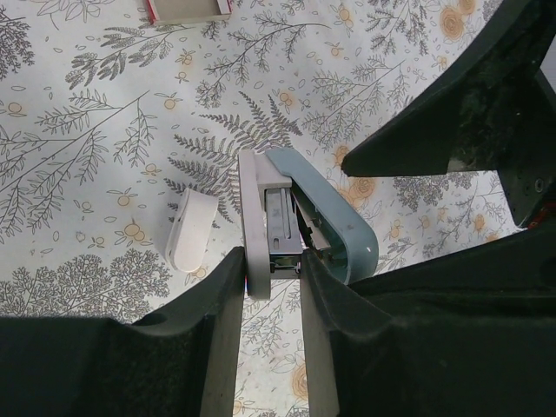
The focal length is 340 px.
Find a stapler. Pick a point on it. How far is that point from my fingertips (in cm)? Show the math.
Where the fingertips would meet: at (271, 255), depth ≈ 14.9 cm
Stapler: at (282, 187), depth ≈ 17.8 cm
Forward = object depth − fingertip depth = 17.8 − 14.9 = 2.9 cm
Right of the fingertips ≈ 0.5 cm
Down from the fingertips ≈ -3.2 cm
Distance = √(forward² + right² + down²) = √(2.9² + 0.5² + (-3.2)²) = 4.3 cm
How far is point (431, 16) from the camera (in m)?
0.395
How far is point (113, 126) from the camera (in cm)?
26.4
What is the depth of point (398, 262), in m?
0.379
